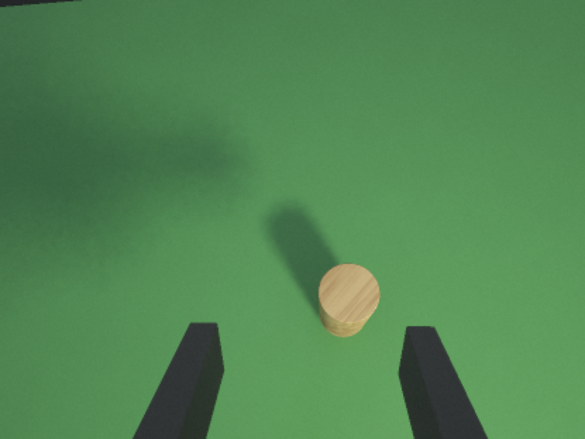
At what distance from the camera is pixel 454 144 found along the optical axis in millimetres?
335

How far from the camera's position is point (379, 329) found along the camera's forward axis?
0.275 meters

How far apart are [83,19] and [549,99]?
475 millimetres

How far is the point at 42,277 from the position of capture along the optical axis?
1.024ft

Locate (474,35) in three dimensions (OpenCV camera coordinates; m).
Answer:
(0.177, -0.176, 0.383)

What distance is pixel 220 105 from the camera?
371mm

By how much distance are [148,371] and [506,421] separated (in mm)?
257

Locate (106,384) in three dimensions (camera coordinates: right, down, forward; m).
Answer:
(-0.139, 0.124, 0.273)

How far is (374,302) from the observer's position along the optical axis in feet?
0.701

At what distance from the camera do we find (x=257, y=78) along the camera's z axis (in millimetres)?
381

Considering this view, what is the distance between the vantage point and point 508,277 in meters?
0.284

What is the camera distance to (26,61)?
413mm

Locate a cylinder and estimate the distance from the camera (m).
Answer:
(347, 298), 0.216 m
